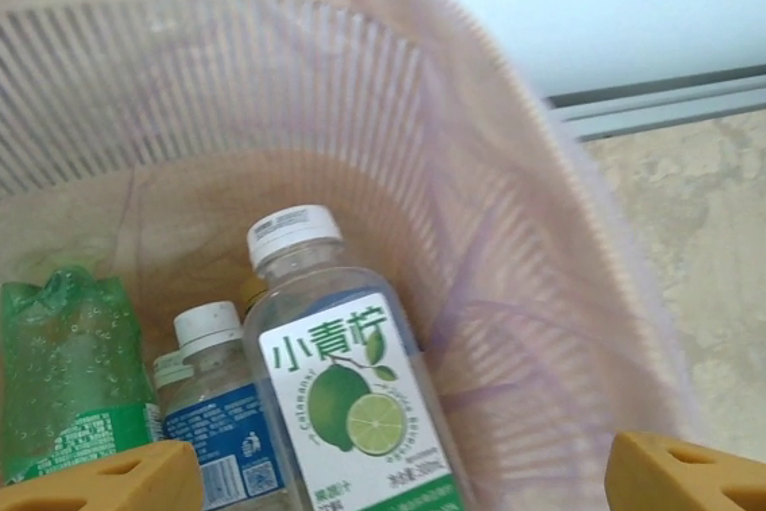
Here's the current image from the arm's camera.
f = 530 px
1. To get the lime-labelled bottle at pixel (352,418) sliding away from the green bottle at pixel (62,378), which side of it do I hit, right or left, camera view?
Left.
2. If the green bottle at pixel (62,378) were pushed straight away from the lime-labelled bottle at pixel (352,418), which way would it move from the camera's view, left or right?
Left.
